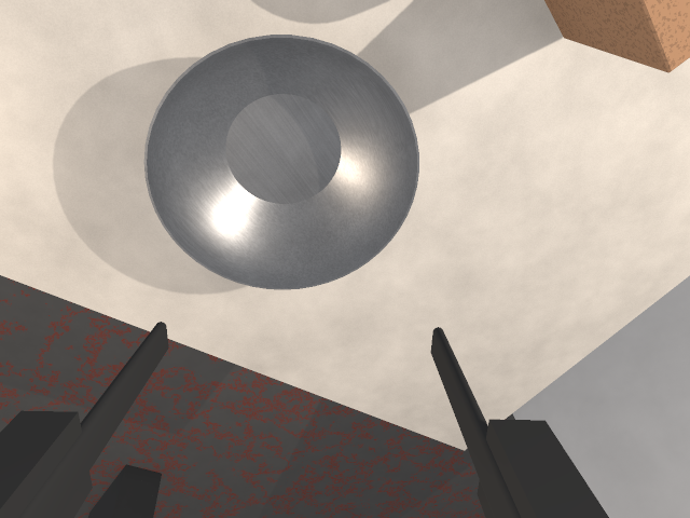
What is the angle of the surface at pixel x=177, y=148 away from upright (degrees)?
42
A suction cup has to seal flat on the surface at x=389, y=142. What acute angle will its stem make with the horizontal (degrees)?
40
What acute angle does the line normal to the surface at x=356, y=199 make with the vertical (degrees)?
40
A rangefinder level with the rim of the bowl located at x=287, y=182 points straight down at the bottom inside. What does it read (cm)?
4.3
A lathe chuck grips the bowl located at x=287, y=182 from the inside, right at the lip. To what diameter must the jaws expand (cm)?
14.2
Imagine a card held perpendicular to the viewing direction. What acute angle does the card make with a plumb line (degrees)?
55
